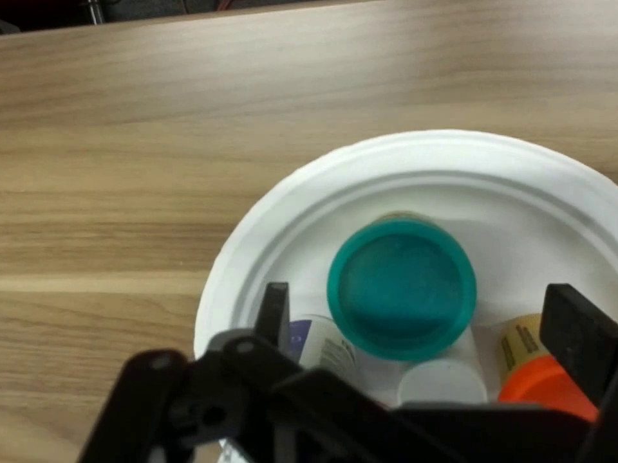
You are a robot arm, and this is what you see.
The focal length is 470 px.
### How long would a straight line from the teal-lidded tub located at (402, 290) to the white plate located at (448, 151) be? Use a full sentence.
The 3D distance between the teal-lidded tub located at (402, 290) and the white plate located at (448, 151) comes to 5.8 cm.

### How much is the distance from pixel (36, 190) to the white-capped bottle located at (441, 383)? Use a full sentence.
The distance of pixel (36, 190) from the white-capped bottle located at (441, 383) is about 21.5 cm.

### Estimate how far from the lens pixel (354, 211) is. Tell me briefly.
Along the camera's viewing axis, pixel (354, 211) is 20.3 cm out.

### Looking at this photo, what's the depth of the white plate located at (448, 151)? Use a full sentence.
The white plate located at (448, 151) lies at roughly 17.8 cm from the camera.

